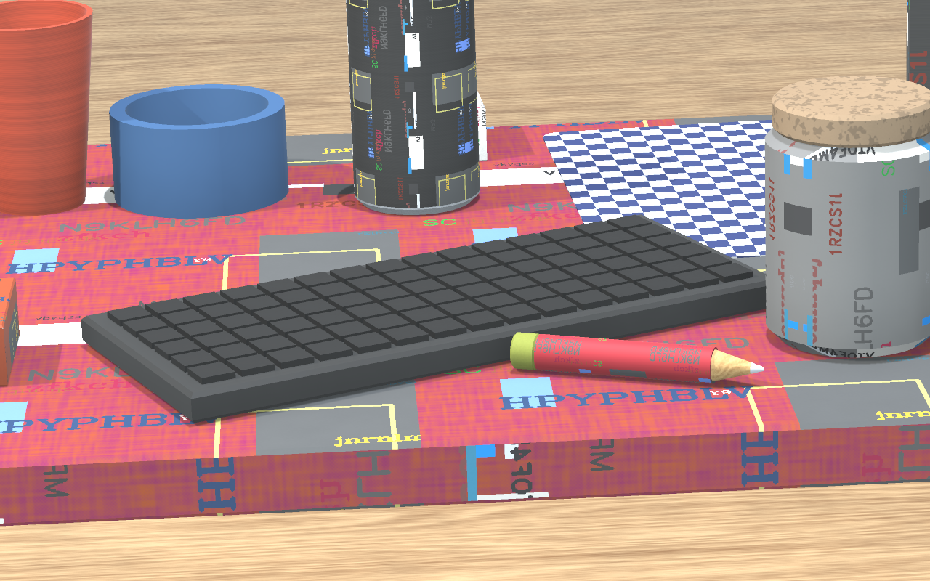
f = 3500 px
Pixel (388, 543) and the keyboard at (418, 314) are 1.5 m apart.
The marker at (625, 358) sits 1.6 m from the camera.
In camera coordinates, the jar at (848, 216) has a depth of 1.6 m.
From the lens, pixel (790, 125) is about 1.6 m away.
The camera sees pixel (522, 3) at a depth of 5.0 m.
